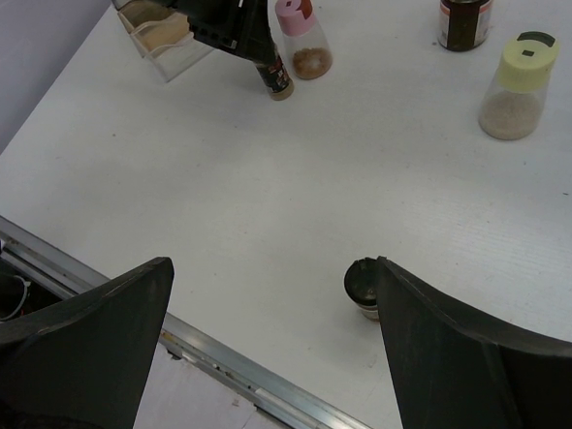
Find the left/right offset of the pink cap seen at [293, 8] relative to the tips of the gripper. 1.0 cm right
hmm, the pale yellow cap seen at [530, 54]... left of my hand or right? right
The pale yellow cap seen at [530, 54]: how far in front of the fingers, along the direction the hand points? about 26.4 cm
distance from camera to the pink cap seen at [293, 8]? about 47.8 cm
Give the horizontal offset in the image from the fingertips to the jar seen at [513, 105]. 23.9 cm right
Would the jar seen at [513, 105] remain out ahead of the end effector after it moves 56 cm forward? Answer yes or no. no
